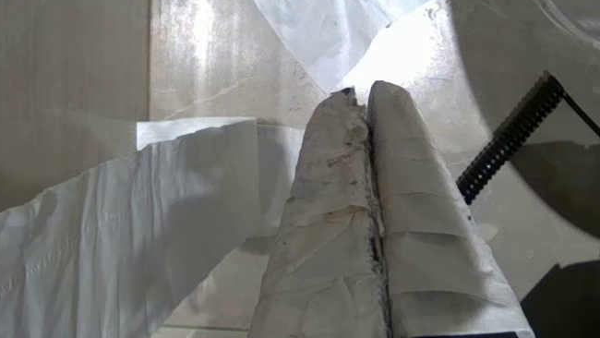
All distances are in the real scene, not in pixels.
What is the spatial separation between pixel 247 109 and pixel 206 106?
1.60 inches

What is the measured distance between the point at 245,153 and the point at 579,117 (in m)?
0.324

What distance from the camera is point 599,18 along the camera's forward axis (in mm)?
505

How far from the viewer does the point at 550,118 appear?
1.901 feet

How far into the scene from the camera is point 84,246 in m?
0.222

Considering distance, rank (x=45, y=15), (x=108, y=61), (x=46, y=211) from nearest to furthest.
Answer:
(x=46, y=211) → (x=45, y=15) → (x=108, y=61)

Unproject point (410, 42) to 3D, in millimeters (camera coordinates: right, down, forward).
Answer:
(106, -122, 572)

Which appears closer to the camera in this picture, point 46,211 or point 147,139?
point 46,211

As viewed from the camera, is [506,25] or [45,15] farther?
[506,25]

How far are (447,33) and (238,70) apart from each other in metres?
0.204

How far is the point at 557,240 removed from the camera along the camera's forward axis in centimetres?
58.5

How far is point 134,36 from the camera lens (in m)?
0.551

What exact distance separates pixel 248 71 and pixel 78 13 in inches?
7.28

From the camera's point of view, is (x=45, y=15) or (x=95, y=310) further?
(x=45, y=15)

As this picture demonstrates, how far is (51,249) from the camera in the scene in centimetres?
19.0

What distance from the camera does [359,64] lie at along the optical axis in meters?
0.573

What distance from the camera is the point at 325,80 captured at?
0.577 m

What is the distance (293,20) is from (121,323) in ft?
1.252

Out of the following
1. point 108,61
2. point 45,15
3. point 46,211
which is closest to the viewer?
point 46,211

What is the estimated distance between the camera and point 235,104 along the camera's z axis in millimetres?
586

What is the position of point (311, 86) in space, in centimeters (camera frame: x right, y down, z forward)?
(1.1, -8.0, 57.9)

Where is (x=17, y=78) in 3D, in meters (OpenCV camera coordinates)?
(-0.172, -0.056, 0.365)

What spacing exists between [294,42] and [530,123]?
0.790 feet
